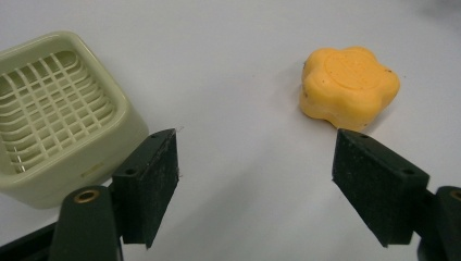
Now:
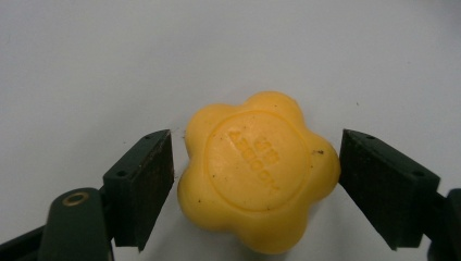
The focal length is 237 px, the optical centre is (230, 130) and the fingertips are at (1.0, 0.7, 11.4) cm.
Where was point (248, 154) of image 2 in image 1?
[349, 66]
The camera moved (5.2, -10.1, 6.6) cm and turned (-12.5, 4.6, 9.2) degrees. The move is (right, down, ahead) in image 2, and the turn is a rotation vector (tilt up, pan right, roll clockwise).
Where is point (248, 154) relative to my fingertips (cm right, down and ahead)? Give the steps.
Same point in image 1: (349, 66)
Lens distortion: small
Corrected for the turn = (349, 66) rotated by (12.5, -4.6, -9.2) degrees = (320, -9)
Disparity in y = -9 - 154 = -163 px
Pixels from centre = -9 - 130 = -139 px
Depth = (focal length * move down - pixels from centre * move ahead) / disparity = (237 * (-10.1) - (-139) * 6.6) / (-163) = (-2393.7 - (-917.4)) / (-163) = -1476.3 / (-163) = 9.1 cm
Right of the camera = (x - centre x) * depth / focal length = (248 - 230) * 9.1 / 237 = 0.7 cm
Down from the camera = (y - centre y) * depth / focal length = (154 - 130) * 9.1 / 237 = 0.9 cm
From the fingertips = (right, down, depth) - fingertips = (0.7, 0.9, 9.1) - (1.0, 0.7, 11.4) = (-0.3, 0.2, -2.3) cm
Is that point where the fingertips would close? yes
